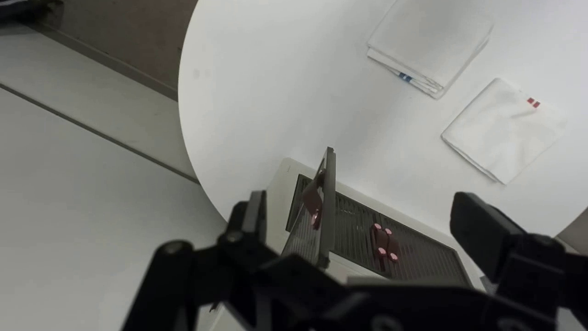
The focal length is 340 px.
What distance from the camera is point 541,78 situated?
0.62 meters

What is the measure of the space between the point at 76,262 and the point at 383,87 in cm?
71.5

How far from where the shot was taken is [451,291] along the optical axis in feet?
0.31

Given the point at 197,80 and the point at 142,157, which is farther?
the point at 142,157

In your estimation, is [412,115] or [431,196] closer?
[412,115]

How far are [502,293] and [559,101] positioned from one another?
72.1cm

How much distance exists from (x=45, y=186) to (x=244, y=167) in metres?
0.48

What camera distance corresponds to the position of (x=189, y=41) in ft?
2.27

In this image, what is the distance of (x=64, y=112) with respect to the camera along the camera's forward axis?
1.06 meters

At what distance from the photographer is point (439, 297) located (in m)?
0.09

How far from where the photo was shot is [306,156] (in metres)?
0.77

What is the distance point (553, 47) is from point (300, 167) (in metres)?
0.52

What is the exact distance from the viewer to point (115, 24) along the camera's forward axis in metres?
1.47

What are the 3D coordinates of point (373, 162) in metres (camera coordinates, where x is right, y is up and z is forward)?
(0.174, 0.007, 0.744)

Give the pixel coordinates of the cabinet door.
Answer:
(329, 206)

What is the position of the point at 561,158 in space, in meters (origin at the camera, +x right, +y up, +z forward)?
(0.535, 0.014, 0.679)

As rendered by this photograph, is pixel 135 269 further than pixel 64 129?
No

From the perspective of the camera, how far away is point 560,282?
9.1 centimetres
